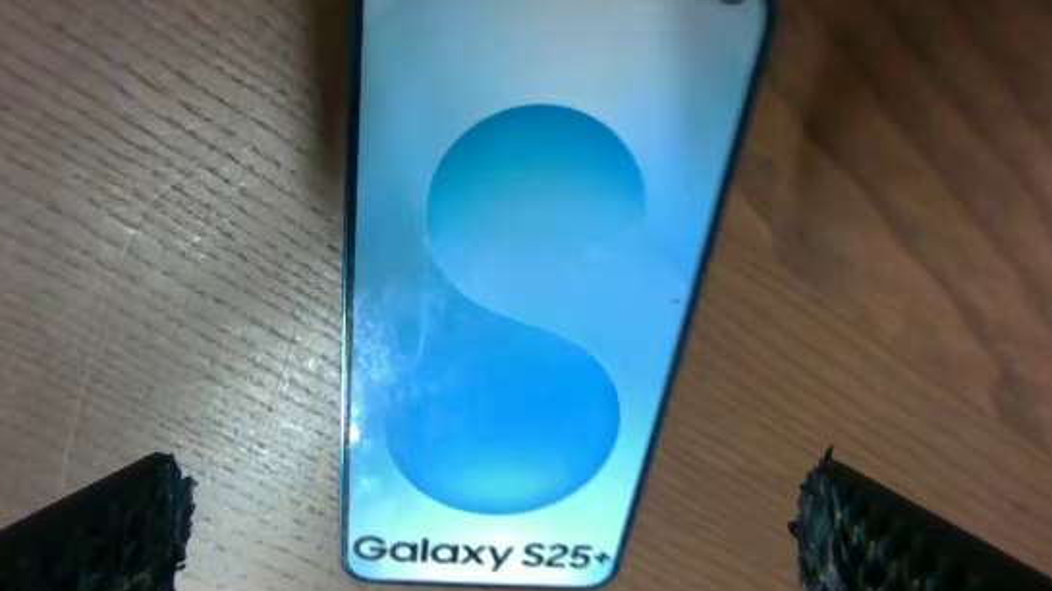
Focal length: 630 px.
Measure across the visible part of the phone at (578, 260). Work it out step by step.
Real span ~ 7.4 cm
Opposite edges: (347, 251), (704, 265)
Span in the image = sqrt((704 - 347)**2 + (265 - 251)**2) = 357 px
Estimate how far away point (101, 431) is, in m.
0.149
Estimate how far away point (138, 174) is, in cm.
12.3
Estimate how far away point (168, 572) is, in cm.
9.1
